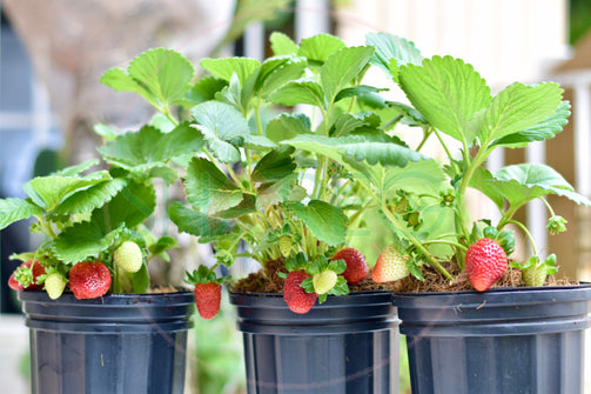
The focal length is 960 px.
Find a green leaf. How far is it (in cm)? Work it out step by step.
Location: (150, 147)
Edge pixels: (102, 155), (202, 138)
Size in the image = √((202 - 102)² + (155 - 138)²) = 101 px
True size ≈ 9.6 cm
Distance = focal length · true size / size in the image = 960 · 9.6 / 101 = 91.2 cm
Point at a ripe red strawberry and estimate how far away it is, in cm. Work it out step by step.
Location: (485, 264)
Edge pixels: (479, 291), (489, 238)
Size in the image = √((489 - 479)² + (291 - 238)²) = 54 px
True size ≈ 4.2 cm
Distance = focal length · true size / size in the image = 960 · 4.2 / 54 = 74.7 cm
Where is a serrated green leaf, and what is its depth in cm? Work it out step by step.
Location: (445, 94)
Edge pixels: (408, 64), (474, 114)
Size in the image = √((474 - 408)² + (114 - 64)²) = 83 px
True size ≈ 6.6 cm
Distance = focal length · true size / size in the image = 960 · 6.6 / 83 = 76.3 cm
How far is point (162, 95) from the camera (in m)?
0.888
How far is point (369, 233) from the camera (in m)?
0.972
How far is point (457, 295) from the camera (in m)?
0.749
